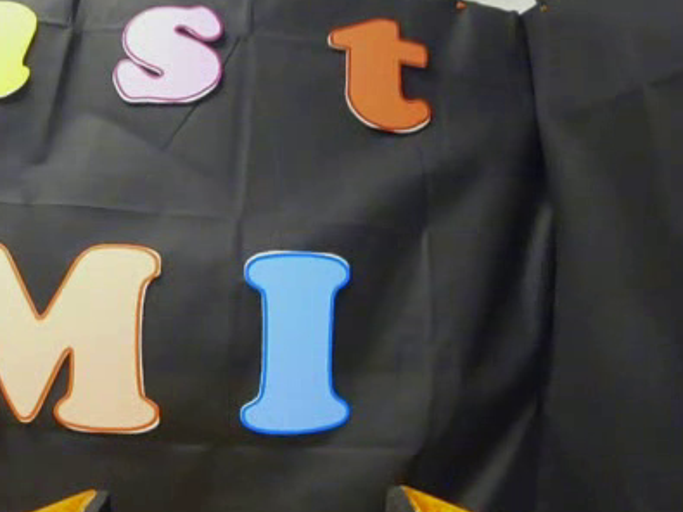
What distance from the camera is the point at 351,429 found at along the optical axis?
32.02 inches

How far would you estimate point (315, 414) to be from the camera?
799 millimetres

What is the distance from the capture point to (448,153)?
39.42 inches

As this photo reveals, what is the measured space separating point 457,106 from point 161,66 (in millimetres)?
571

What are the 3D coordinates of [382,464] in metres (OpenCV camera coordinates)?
(0.074, 0.369, 0.809)

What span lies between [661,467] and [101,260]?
90.7 centimetres

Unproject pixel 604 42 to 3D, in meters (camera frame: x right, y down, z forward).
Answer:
(0.571, -0.501, 0.988)

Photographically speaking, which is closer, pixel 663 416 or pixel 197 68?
pixel 663 416

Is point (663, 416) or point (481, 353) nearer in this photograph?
point (663, 416)

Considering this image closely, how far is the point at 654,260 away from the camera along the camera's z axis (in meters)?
0.80

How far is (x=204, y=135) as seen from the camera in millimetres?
842

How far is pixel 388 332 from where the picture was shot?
875 mm

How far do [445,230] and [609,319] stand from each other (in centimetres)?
33.9

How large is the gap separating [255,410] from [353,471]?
19.2cm

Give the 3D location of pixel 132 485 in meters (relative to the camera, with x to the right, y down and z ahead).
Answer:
(-0.295, 0.383, 0.698)

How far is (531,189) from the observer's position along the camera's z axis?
1042 mm

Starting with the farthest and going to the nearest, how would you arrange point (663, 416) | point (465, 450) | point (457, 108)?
point (457, 108) > point (465, 450) > point (663, 416)

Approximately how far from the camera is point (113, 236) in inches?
29.88

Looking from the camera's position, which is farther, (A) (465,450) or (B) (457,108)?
(B) (457,108)

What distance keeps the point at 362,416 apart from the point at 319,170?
17.78 inches

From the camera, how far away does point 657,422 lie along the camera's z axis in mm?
703

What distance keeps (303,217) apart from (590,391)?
585mm

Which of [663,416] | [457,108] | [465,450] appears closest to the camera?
[663,416]
